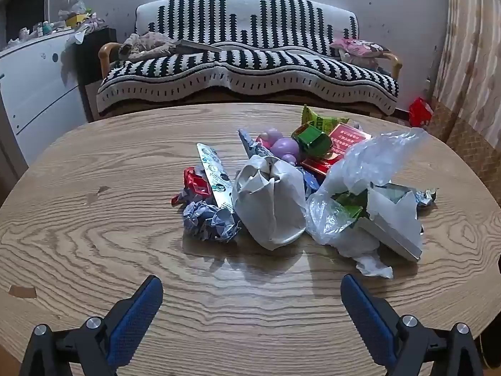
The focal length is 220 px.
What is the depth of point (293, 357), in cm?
14.2
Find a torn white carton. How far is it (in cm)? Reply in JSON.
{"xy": [394, 226], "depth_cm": 17.8}
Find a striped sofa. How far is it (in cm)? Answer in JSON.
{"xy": [249, 64], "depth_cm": 83.8}
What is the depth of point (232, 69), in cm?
83.0
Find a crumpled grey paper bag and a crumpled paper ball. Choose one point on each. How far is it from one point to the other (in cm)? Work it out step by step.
Crumpled grey paper bag: at (269, 204), depth ≈ 17.9 cm
Crumpled paper ball: at (209, 222), depth ≈ 18.8 cm
Difference in the image plane ≈ 5.3 cm
Depth difference = 18.8 − 17.9 = 0.9 cm
Distance = √(difference in the image plane² + depth difference²) = √(5.3² + 0.9²) = 5.4 cm
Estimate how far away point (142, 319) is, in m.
0.083
